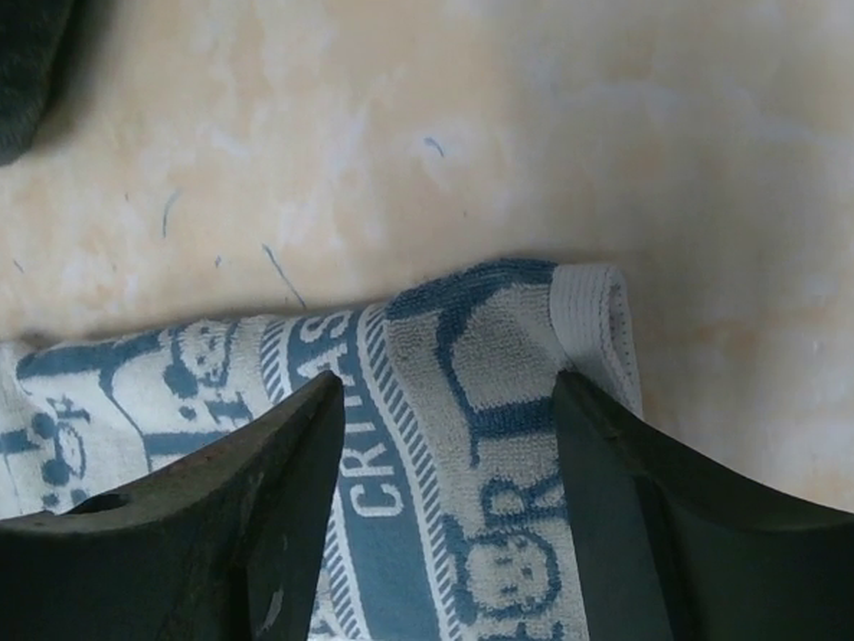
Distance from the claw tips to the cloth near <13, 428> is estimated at 8.8 inches.
